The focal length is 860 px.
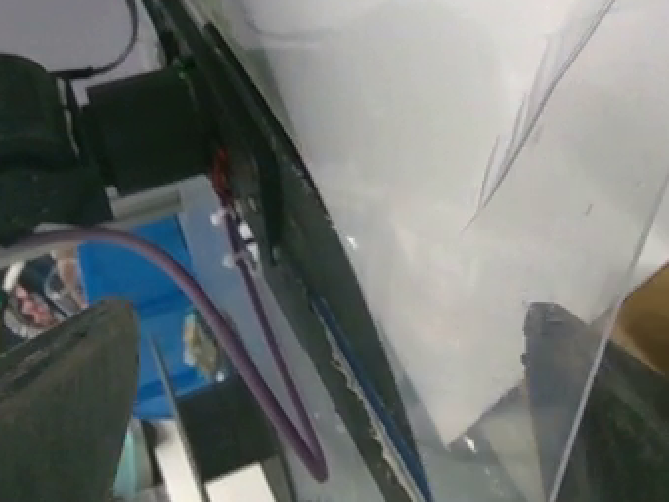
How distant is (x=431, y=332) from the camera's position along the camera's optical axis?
258 millimetres

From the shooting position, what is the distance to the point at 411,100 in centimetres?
22.0

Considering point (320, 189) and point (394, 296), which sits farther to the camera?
point (320, 189)

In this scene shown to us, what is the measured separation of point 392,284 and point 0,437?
7.96 inches

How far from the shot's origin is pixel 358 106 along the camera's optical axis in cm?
26.1

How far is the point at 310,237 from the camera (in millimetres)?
371

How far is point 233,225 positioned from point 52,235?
131 millimetres

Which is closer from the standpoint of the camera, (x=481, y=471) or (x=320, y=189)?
(x=481, y=471)

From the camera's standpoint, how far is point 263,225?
41.7 centimetres

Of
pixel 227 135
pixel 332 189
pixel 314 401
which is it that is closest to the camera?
pixel 332 189

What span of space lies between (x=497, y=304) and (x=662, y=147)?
0.08 m

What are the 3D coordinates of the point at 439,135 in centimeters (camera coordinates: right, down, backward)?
(2.6, -2.8, -21.0)

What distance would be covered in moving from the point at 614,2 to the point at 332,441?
0.35m

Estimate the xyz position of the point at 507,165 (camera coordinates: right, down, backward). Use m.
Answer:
(0.037, -0.018, -0.180)

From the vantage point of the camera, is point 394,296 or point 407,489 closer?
point 394,296

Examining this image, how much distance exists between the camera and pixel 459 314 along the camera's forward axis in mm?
232

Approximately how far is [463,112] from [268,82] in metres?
0.19

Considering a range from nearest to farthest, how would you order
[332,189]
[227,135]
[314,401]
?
[332,189] < [227,135] < [314,401]

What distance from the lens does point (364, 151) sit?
26.8 cm

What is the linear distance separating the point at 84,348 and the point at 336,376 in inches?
11.48

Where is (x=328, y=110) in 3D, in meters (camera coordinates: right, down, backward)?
(-0.002, -0.048, -0.294)

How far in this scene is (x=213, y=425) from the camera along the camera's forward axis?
29.27 inches

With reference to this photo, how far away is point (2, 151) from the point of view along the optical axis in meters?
0.40
